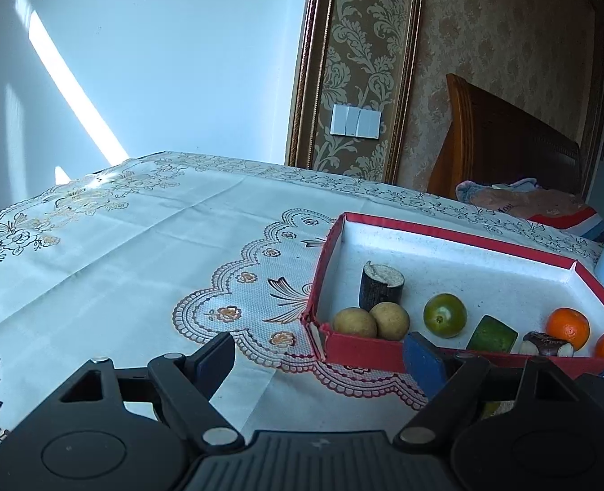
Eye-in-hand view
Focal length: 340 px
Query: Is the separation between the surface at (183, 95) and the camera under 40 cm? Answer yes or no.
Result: No.
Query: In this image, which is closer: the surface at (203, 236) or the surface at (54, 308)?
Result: The surface at (54, 308).
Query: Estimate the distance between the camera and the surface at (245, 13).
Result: About 72.6 cm.
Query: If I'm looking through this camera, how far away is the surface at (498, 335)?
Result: About 19.7 cm.
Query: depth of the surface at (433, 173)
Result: About 123.1 cm.
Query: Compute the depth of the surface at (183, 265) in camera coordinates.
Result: About 29.1 cm.
